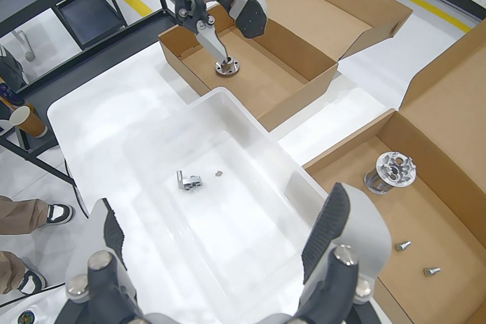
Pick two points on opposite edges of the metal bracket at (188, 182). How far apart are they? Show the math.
Real size ≈ 4.1 cm
Edges: (177, 178), (199, 186)
Size in the image = sqrt((199 - 177)^2 + (186 - 178)^2) = 23 px
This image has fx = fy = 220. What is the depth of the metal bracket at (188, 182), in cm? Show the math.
Depth = focal length * real size / size in the image = 220 * 4.1 / 23 = 39.2 cm
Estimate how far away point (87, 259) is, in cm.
8.1
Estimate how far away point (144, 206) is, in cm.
38.6
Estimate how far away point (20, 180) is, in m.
1.246
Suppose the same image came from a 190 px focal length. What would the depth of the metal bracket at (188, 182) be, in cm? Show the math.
Depth = focal length * real size / size in the image = 190 * 4.1 / 23 = 33.9 cm
